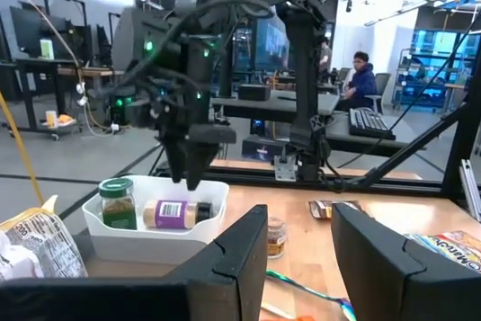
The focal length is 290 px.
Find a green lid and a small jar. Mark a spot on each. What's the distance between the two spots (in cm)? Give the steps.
Green lid: pixel (115, 186), depth ≈ 41.3 cm
Small jar: pixel (119, 209), depth ≈ 40.7 cm
Difference in the image plane ≈ 3.2 cm
Depth difference = 41.3 - 40.7 = 0.6 cm
Total distance = sqrt(difference in the image plane^2 + depth difference^2) = sqrt(3.2^2 + 0.6^2) = 3.3 cm
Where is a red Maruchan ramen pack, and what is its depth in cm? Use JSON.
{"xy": [454, 245], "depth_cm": 45.1}
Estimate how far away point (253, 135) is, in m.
3.65
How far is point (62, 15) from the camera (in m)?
4.03
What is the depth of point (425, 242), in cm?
46.5
